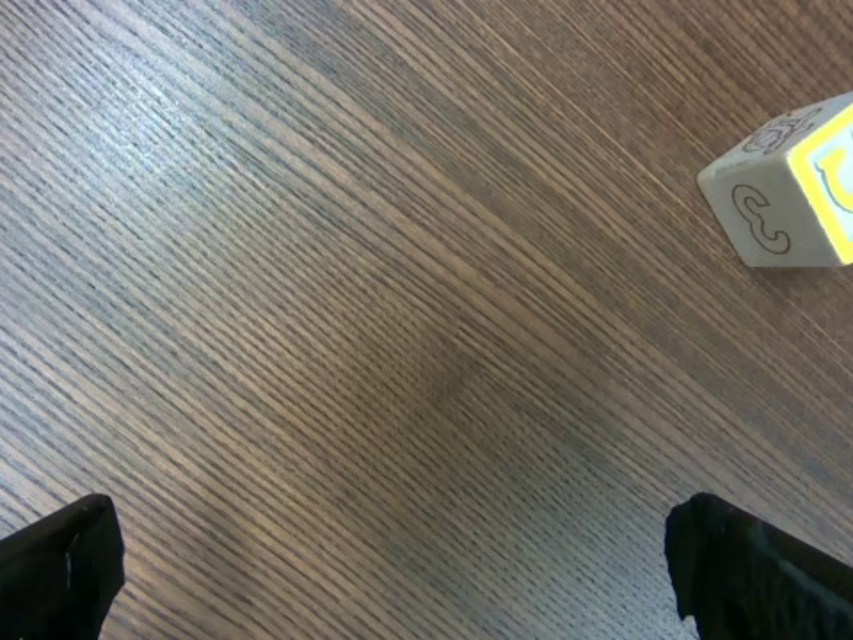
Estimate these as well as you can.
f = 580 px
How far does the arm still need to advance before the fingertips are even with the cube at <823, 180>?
5.5 centimeters
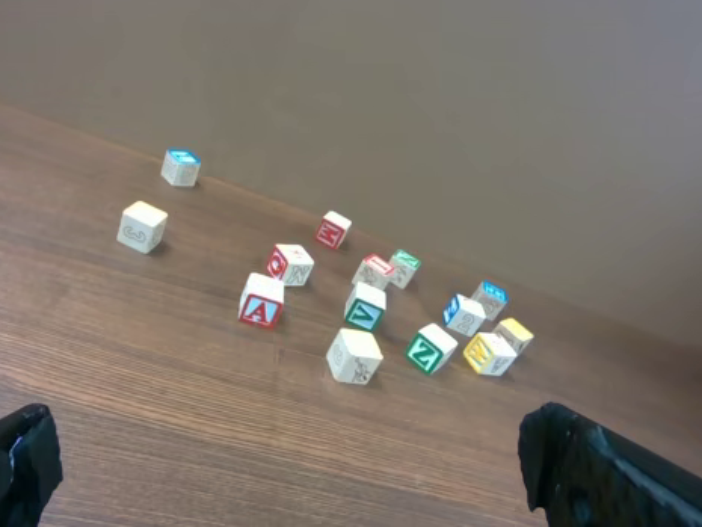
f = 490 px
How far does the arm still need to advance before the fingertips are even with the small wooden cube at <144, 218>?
31.0 centimeters
